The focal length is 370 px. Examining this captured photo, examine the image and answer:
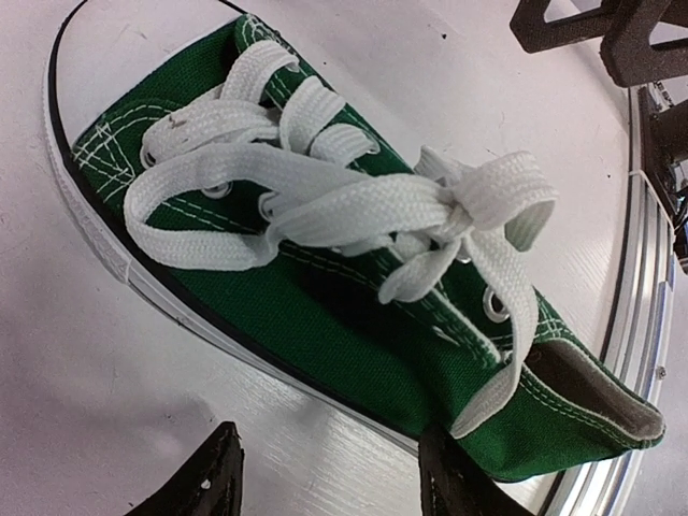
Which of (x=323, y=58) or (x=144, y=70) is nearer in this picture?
(x=144, y=70)

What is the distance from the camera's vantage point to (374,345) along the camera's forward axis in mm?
96

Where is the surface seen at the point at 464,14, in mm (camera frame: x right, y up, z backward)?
(94, 171, -215)

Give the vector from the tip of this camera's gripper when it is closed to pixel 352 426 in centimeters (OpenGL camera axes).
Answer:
(0.6, -1.2, -2.9)

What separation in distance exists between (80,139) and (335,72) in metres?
0.116

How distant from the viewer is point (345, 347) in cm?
9.6

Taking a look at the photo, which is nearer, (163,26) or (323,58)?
(163,26)

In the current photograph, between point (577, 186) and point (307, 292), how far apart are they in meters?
0.222

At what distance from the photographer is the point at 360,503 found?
0.383 ft

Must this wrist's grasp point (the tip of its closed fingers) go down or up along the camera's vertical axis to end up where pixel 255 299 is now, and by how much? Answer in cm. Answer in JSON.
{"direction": "up", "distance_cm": 4.0}

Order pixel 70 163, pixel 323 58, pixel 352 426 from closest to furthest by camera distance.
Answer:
1. pixel 70 163
2. pixel 352 426
3. pixel 323 58

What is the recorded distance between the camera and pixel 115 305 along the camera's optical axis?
0.103m

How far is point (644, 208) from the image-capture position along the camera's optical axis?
0.244 metres

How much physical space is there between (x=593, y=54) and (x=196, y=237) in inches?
18.71

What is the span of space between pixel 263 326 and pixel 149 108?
0.064m

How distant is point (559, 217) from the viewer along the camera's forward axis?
0.197 meters

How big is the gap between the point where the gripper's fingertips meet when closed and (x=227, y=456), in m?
0.031

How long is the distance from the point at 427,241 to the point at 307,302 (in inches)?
1.44

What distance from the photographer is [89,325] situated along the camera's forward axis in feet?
0.324

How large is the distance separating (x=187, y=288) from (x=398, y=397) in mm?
65

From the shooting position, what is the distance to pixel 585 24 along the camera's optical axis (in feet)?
0.342

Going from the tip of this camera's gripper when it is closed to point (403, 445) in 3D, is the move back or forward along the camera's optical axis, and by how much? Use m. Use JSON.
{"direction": "forward", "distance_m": 0.034}

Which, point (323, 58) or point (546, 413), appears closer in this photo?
point (546, 413)

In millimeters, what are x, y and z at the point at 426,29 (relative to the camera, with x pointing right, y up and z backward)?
(56, 136, -191)

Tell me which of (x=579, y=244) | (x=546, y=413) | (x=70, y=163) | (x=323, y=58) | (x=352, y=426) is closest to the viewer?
(x=70, y=163)

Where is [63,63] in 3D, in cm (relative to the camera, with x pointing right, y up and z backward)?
(-8.1, 5.6, -7.8)

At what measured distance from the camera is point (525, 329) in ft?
0.240
